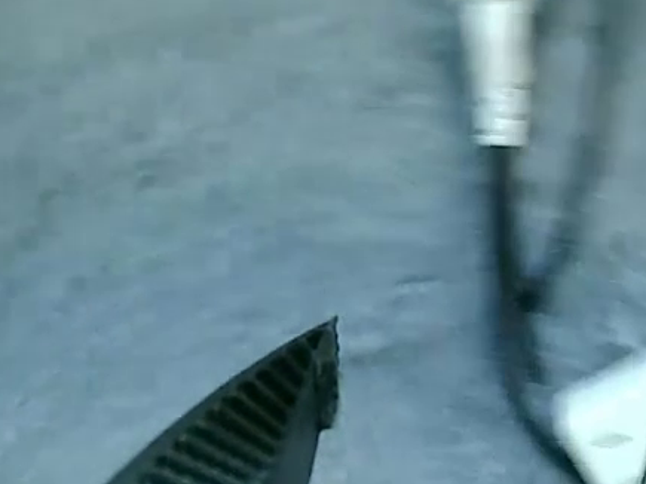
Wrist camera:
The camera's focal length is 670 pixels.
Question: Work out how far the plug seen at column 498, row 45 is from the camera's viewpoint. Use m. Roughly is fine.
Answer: 0.16 m

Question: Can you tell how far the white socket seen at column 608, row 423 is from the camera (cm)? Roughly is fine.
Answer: 15 cm

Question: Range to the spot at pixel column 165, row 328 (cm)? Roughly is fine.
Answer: 19 cm

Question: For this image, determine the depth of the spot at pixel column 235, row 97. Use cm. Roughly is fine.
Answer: 19 cm

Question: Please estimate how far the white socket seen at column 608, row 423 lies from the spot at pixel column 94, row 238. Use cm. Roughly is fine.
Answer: 15 cm

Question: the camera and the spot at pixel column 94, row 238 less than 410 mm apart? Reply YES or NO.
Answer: YES

